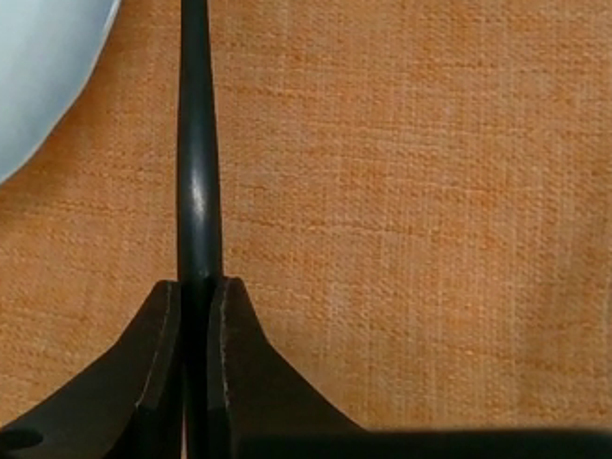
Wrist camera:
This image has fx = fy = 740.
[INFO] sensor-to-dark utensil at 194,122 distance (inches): 5.9
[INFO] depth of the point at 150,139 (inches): 9.2
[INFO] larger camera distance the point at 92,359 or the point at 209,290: point at 92,359
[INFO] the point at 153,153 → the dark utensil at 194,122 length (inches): 3.4
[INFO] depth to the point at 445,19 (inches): 8.6
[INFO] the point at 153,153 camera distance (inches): 9.2
